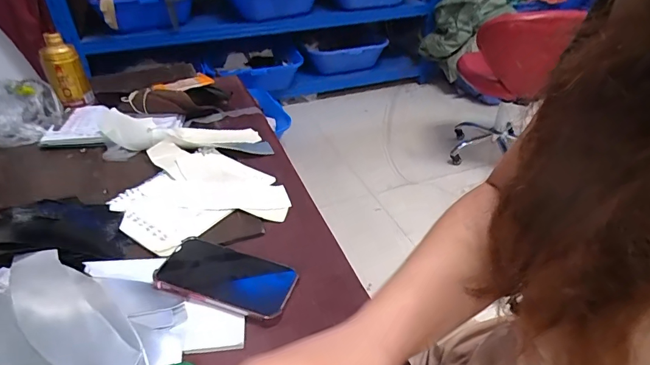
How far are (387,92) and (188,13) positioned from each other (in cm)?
120.6

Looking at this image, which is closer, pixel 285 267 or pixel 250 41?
pixel 285 267

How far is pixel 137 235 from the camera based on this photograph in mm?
529

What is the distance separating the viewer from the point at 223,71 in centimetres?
238.2

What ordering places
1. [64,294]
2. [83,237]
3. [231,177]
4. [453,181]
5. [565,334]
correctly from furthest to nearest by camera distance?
1. [453,181]
2. [231,177]
3. [83,237]
4. [64,294]
5. [565,334]

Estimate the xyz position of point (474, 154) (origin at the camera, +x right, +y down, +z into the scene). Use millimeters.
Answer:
(664, -126, 1875)

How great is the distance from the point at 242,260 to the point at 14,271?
235 millimetres

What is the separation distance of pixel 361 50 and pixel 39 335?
233.3cm

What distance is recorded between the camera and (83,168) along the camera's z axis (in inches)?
26.71

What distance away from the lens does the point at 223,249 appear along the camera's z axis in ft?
1.663

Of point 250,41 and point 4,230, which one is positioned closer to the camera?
point 4,230

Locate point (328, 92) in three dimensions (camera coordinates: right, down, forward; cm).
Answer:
(2.0, -52.9, 246.8)

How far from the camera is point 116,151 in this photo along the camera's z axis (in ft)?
2.228

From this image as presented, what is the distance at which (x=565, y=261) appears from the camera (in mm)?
179

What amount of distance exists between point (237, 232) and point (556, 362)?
405 mm

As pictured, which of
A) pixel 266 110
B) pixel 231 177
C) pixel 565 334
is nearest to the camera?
pixel 565 334

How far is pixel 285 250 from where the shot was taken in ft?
1.700

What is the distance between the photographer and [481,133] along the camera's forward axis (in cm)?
193.4

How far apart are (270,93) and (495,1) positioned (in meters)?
1.318

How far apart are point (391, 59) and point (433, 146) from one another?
30.17 inches

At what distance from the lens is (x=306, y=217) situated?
573 millimetres

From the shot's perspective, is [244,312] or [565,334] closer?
[565,334]

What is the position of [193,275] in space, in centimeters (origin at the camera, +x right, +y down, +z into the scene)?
(-14.4, 10.1, 46.1)
